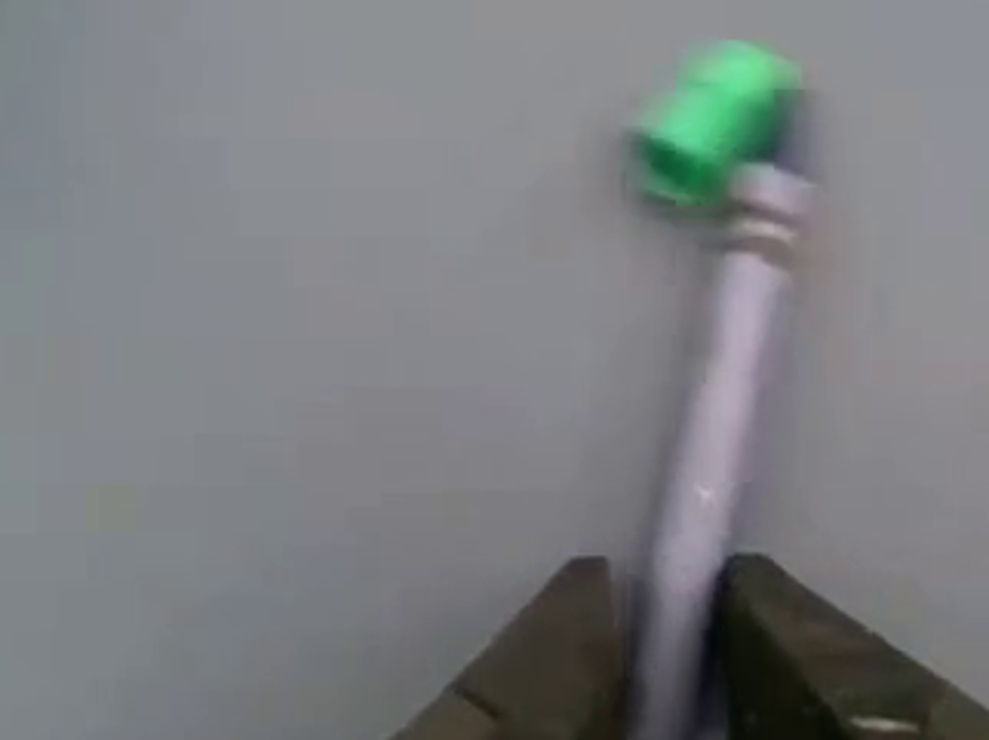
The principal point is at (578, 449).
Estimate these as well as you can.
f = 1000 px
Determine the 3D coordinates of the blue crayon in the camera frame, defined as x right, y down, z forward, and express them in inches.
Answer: (0.5, -0.1, 4.0)
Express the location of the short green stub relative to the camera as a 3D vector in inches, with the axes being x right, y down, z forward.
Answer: (0.5, -1.3, 4.0)
